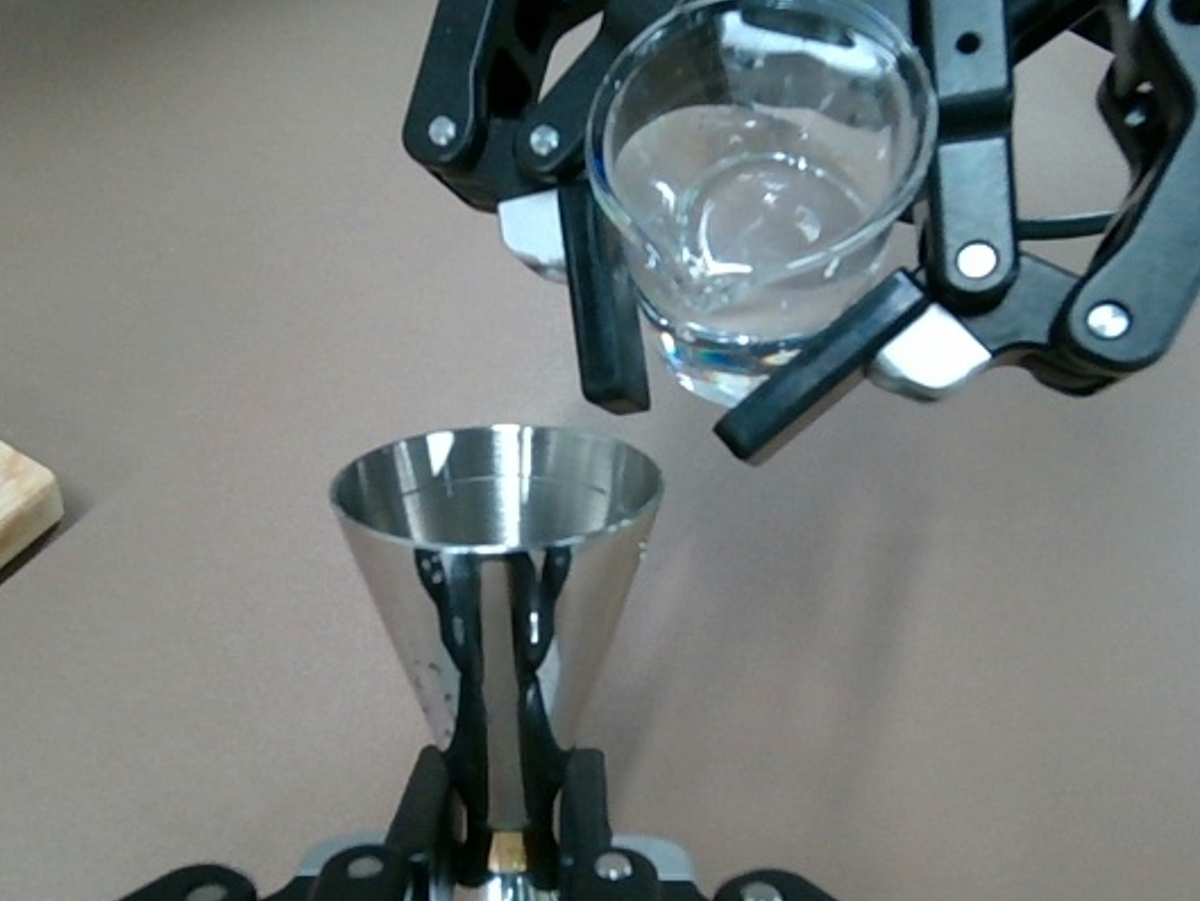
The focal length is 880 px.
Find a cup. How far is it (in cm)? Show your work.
Position in the image: (763, 128)
Edges: (626, 272), (902, 37)
Span in the image = sqrt((902 - 626)**2 + (272 - 37)**2) = 362 px
Physical span ~ 5.7 cm
Distance from the camera = focal length * physical span / span in the image = 880 * 5.7 / 362 = 13.9 cm
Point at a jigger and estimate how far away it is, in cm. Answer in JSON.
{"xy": [504, 509], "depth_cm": 13.8}
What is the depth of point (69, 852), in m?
0.20
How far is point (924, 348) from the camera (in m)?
0.15
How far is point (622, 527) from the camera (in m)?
0.11
